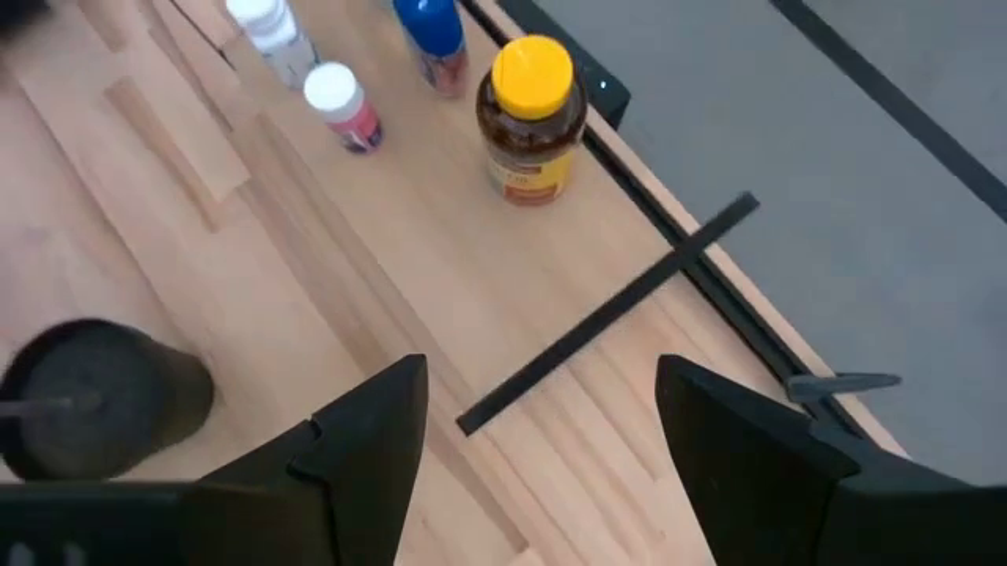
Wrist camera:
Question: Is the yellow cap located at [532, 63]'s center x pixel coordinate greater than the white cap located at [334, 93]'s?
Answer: Yes.

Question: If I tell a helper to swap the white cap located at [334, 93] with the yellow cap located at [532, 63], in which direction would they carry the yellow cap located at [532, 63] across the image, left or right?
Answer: Left.

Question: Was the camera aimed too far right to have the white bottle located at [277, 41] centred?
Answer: Yes.

